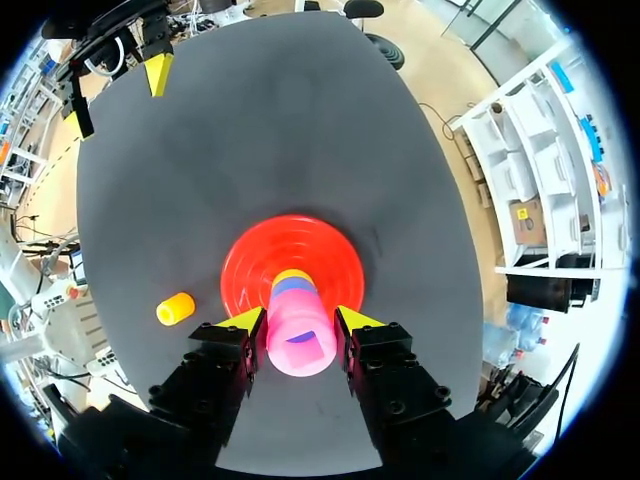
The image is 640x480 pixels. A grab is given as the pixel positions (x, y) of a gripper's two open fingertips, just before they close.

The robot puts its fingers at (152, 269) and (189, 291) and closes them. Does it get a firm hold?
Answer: No

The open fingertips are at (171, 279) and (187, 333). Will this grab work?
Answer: Yes

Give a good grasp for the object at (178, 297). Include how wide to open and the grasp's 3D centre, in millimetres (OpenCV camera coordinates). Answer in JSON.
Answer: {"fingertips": [[169, 289], [188, 324]], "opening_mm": 49, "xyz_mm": [-159, 91, 213]}

